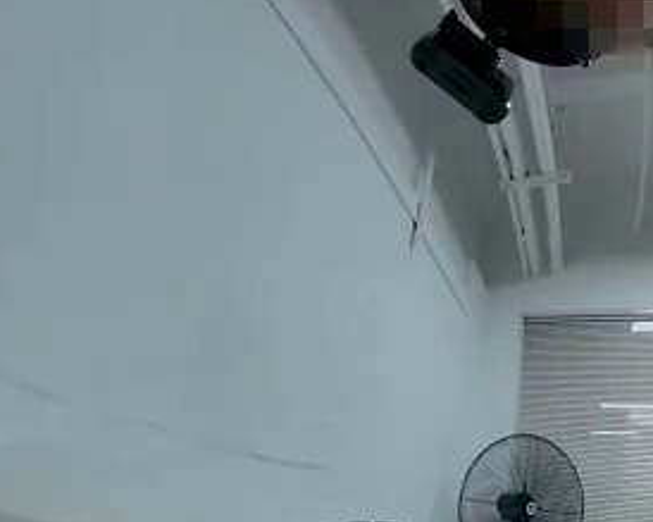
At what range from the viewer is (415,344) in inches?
57.02

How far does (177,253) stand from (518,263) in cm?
260.5

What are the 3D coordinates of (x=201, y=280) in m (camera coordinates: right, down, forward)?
(-0.244, 0.032, 0.697)

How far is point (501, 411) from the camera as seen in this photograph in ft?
6.47

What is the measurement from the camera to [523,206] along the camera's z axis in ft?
6.57

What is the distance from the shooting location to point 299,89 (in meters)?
1.05

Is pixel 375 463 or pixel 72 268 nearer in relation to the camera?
pixel 72 268

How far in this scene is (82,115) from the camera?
1.814ft

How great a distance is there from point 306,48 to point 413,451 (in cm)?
151.2

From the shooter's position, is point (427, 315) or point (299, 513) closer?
point (299, 513)

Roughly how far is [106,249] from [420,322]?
4.138 feet

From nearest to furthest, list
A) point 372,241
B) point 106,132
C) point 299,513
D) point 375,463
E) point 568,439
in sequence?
point 106,132 → point 299,513 → point 375,463 → point 372,241 → point 568,439

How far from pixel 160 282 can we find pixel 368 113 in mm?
1078

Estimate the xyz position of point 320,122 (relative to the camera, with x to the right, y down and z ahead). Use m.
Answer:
(-0.021, -0.423, 1.114)

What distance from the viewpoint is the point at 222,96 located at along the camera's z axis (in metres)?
0.81

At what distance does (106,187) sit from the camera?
57.6cm

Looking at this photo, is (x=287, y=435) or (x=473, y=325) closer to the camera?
(x=287, y=435)

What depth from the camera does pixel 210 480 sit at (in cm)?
60.8

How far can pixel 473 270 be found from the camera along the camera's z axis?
2331mm

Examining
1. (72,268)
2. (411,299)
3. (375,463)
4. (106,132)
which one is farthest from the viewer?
(411,299)

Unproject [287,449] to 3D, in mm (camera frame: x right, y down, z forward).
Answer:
(-102, 446, 783)

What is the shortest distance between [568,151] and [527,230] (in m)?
1.04

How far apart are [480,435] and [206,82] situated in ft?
7.36
